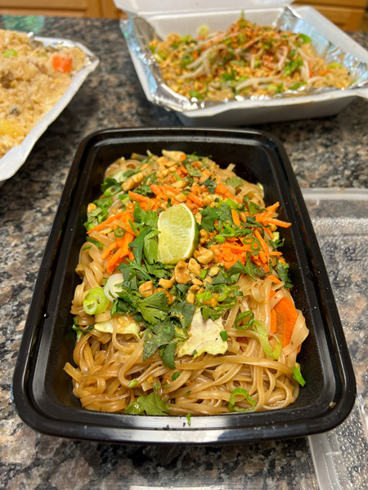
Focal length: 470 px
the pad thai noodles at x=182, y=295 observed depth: 0.249 m.
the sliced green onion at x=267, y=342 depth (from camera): 0.245 m.
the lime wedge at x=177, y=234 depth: 0.259 m.
